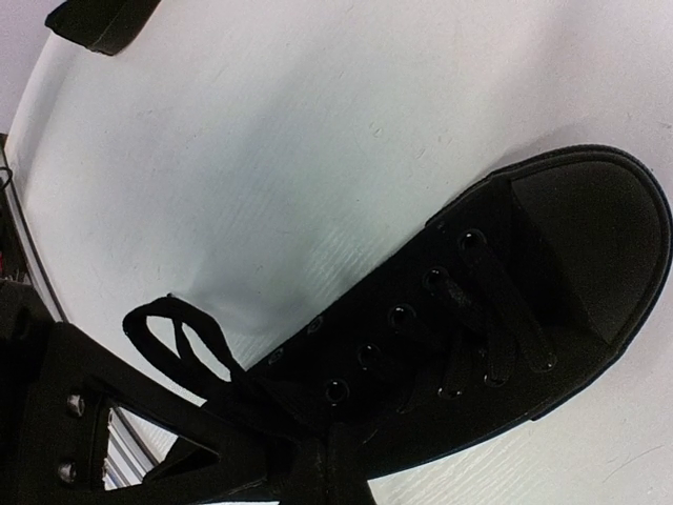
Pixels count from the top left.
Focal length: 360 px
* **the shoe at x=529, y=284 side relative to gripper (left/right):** right
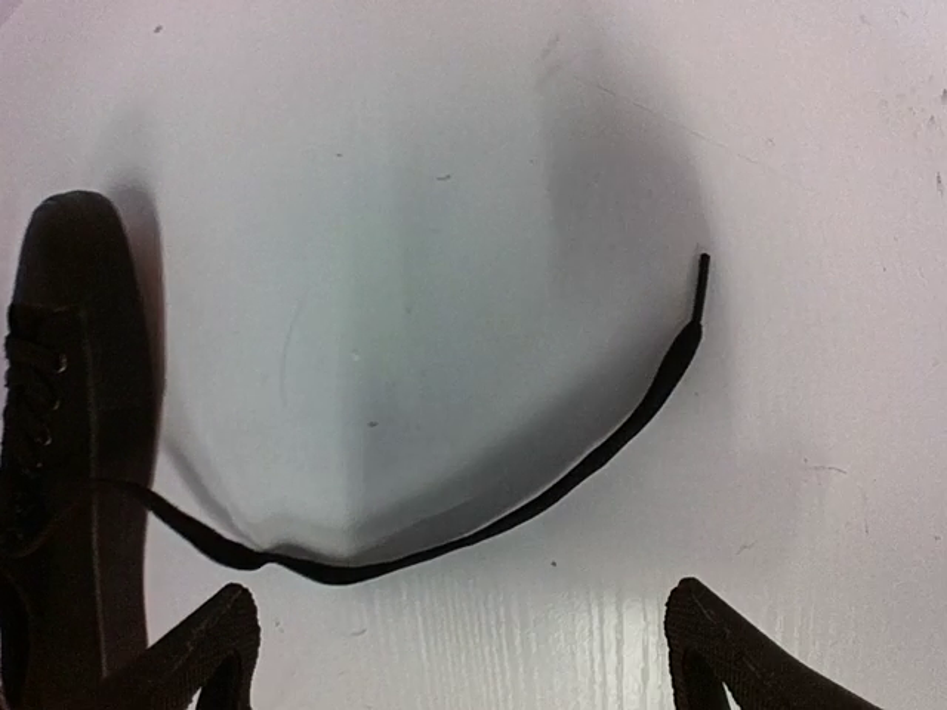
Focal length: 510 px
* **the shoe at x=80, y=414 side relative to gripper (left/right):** left
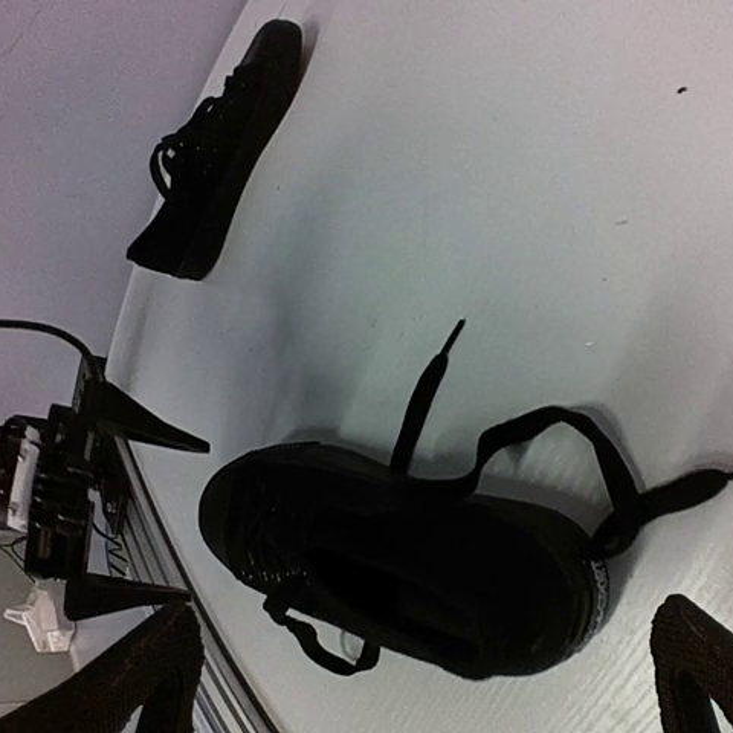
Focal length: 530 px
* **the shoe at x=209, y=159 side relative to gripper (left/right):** left
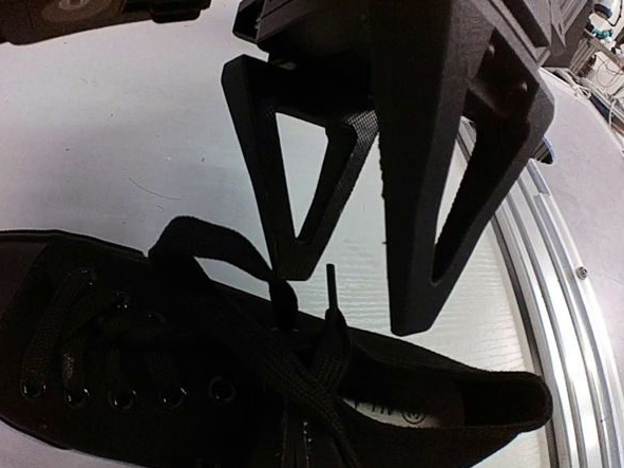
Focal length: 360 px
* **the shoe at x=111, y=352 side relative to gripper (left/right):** left
